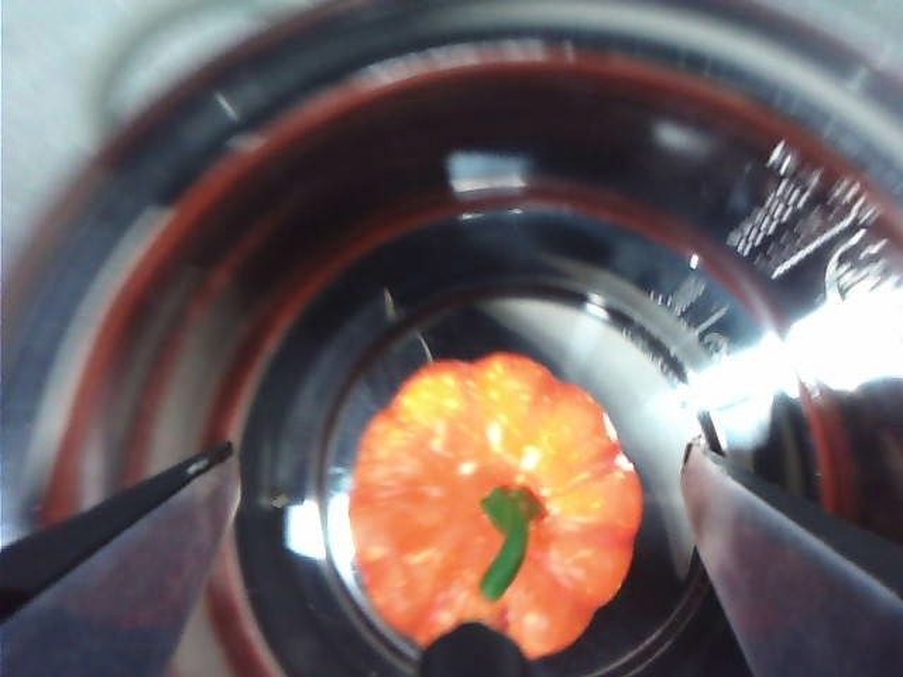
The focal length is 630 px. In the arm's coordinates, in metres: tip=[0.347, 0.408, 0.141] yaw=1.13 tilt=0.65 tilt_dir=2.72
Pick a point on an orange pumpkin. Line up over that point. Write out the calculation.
Orange pumpkin: at (439, 481)
Going straight down, the gripper lands at: (462, 463)
Error right in the picture ~ -0.005 m
Error up in the picture ~ -0.005 m
Picture right, in the arm's axes = (cos(yaw), sin(yaw)) = (cos(1.13), sin(1.13)) = (0.427, 0.904)
Picture up, in the arm's axes = (-sin(yaw), cos(yaw)) = (-0.904, 0.427)
Move = error right * picture right + error up * picture up = -0.005 * (0.427, 0.904) + (-0.005) * (-0.904, 0.427) = (0.002, -0.007) m
Target = tip + move = (0.347, 0.408) + (0.002, -0.007) = (0.349, 0.401) m
Length of the move = sqrt(0.002**2 + (-0.007)**2) = 0.007 m
Lined up to begin with (within 0.02 m)? 0.007 < 0.02, so yes
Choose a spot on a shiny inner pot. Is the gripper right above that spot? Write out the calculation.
Shiny inner pot: at (466, 212)
Going straight down, the gripper lands at: (462, 463)
Error right in the picture ~ 0.000 m
Error up in the picture ~ 0.085 m
Picture right, in the arm's axes = (cos(yaw), sin(yaw)) = (cos(1.13), sin(1.13)) = (0.427, 0.904)
Picture up, in the arm's axes = (-sin(yaw), cos(yaw)) = (-0.904, 0.427)
Move = error right * picture right + error up * picture up = 0.000 * (0.427, 0.904) + 0.085 * (-0.904, 0.427) = (-0.077, 0.036) m
Target = tip + move = (0.347, 0.408) + (-0.077, 0.036) = (0.270, 0.444) m
Length of the move = sqrt((-0.077)**2 + 0.036**2) = 0.085 m
Lined up (within 0.02 m)? 0.085 >= 0.02, so no
